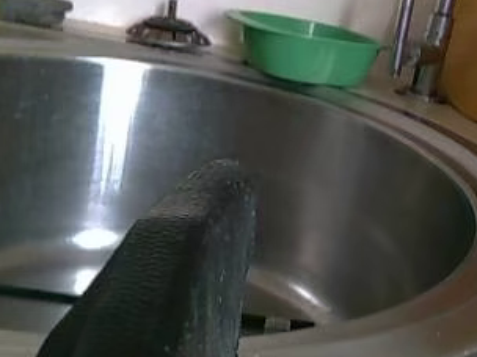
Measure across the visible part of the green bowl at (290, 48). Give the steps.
True size: about 11.2 cm
Opposite edges: (243, 38), (371, 66)
Size in pixels = sqrt((371 - 243)^2 + (66 - 38)^2) = 131 px
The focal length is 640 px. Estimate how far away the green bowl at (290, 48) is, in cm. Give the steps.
Depth = focal length * true size / size in pixels = 640 * 11.2 / 131 = 54.7 cm
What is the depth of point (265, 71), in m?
0.534
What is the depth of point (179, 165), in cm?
51.8
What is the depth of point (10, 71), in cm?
45.3
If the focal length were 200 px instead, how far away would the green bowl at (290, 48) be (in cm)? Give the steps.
Depth = focal length * true size / size in pixels = 200 * 11.2 / 131 = 17.1 cm
